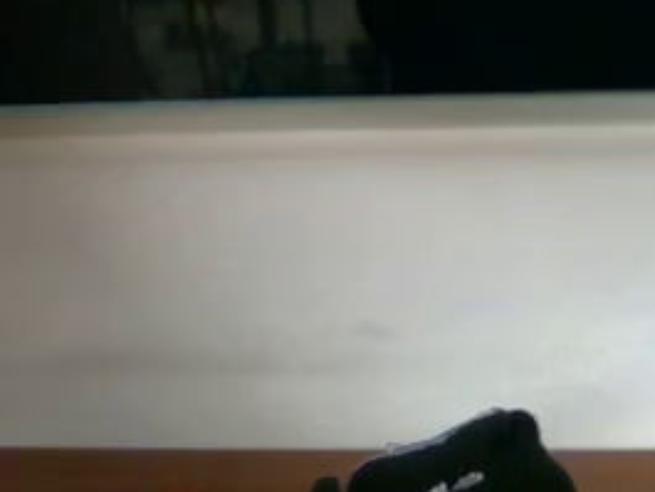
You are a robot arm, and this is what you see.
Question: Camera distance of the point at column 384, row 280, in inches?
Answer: I'd say 28.5in.

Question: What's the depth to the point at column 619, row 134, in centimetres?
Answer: Somewhere near 61.7cm.

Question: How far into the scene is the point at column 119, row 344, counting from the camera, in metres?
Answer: It's 0.801m away.

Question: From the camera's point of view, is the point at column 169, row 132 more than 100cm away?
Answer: no

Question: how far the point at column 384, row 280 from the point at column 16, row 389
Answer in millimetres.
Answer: 412mm

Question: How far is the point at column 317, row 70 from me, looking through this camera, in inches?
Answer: About 31.9in from the camera.

